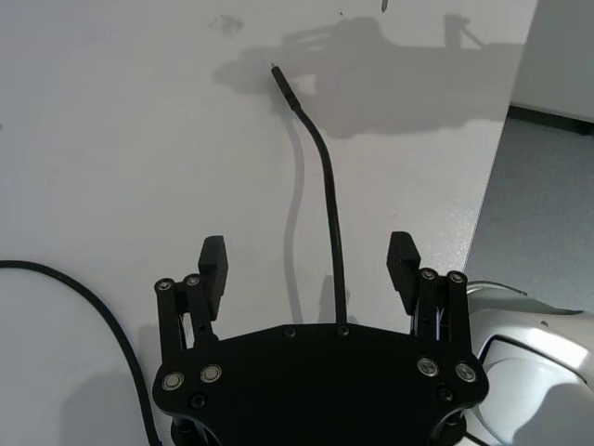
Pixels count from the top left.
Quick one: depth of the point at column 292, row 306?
About 25.1 cm from the camera.
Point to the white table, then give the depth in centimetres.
column 111, row 138, 29.8 cm
